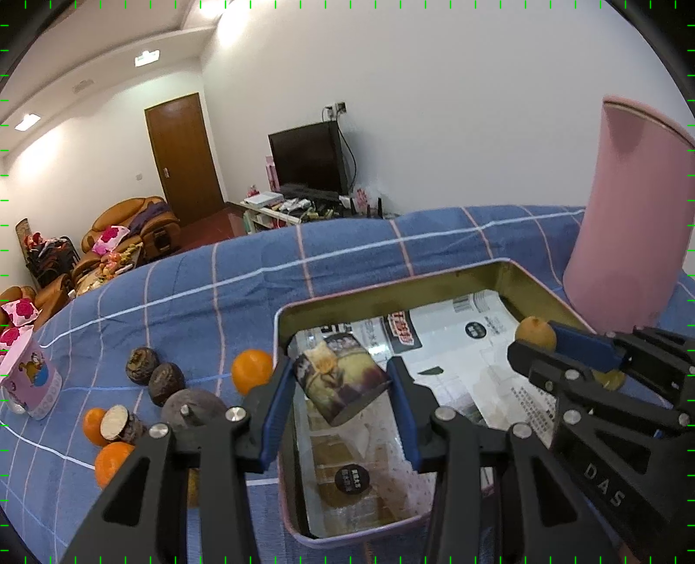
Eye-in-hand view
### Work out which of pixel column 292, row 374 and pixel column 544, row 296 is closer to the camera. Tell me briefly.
Pixel column 292, row 374 sits closer.

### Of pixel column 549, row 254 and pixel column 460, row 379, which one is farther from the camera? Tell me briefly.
Probably pixel column 549, row 254.

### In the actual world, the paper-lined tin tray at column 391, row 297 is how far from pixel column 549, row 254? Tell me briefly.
About 0.210 meters apart.

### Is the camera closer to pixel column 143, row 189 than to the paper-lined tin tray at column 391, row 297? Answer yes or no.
no

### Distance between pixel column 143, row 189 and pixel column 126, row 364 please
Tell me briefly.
My estimate is 4.137 meters.

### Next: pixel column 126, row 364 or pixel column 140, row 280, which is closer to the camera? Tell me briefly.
Pixel column 126, row 364 is nearer.

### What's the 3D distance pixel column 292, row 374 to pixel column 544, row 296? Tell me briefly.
About 0.186 meters, straight-line.

